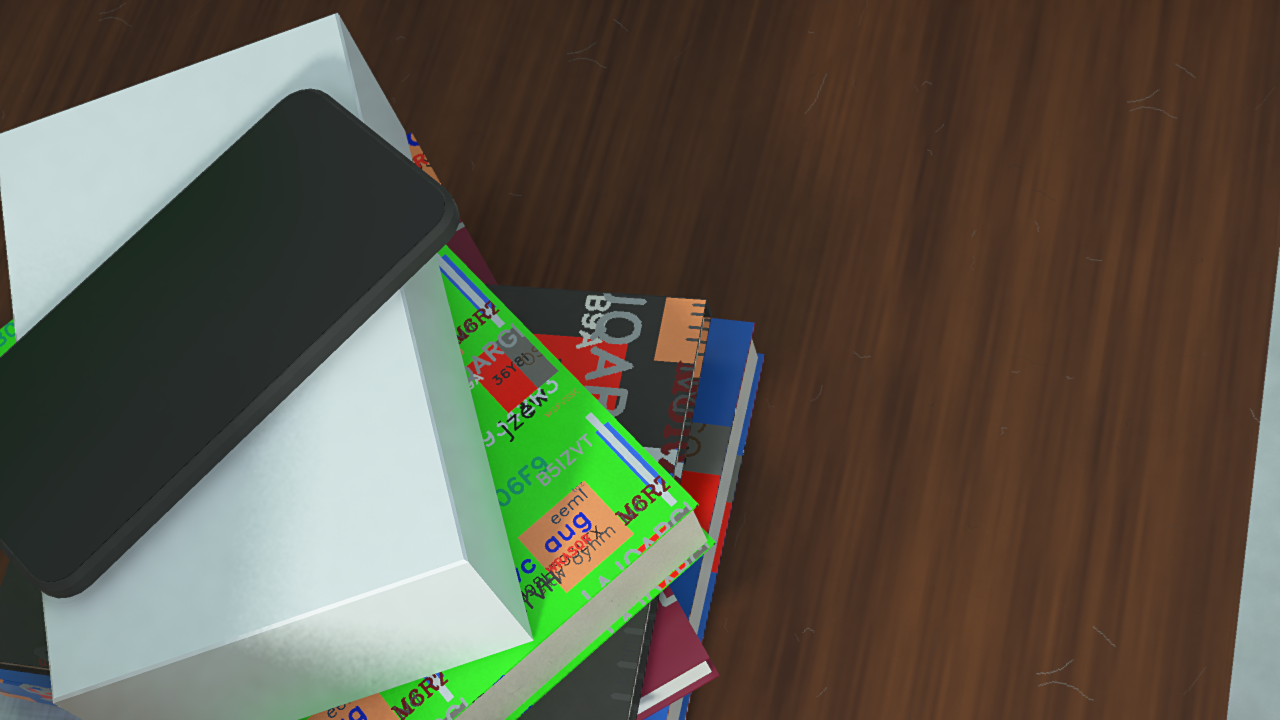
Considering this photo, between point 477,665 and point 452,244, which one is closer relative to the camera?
point 477,665

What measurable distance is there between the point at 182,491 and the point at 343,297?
64mm

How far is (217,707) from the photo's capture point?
1.492 feet

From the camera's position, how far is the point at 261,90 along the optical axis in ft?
1.638

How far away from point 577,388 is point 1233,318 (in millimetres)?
222

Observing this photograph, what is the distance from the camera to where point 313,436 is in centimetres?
44.4

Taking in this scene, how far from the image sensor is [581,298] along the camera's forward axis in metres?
0.557

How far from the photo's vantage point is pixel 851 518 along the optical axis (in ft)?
1.850

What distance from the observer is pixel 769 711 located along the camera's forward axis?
0.541 metres

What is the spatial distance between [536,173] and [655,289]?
71 mm

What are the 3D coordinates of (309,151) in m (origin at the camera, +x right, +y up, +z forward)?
(-0.090, 0.057, 0.475)

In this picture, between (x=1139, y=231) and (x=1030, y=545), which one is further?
(x=1139, y=231)

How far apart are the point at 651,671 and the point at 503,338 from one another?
0.353 feet

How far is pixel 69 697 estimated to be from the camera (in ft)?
1.395

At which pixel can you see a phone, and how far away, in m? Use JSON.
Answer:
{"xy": [202, 331], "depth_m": 0.455}

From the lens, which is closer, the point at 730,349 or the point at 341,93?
the point at 341,93

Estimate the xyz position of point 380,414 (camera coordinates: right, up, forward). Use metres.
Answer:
(-0.066, -0.014, 0.443)

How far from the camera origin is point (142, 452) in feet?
1.451
